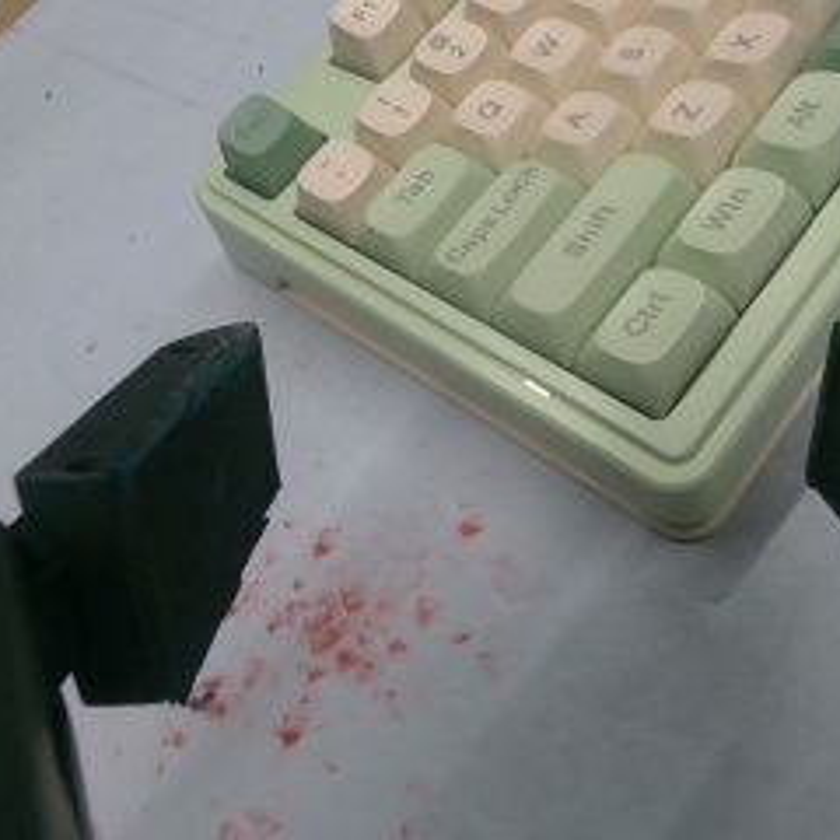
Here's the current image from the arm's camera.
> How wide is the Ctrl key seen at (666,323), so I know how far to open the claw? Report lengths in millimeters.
About 16 millimeters
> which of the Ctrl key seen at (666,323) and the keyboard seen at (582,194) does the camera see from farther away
The keyboard
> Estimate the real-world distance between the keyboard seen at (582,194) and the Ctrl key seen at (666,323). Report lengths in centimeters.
About 3.7 centimeters
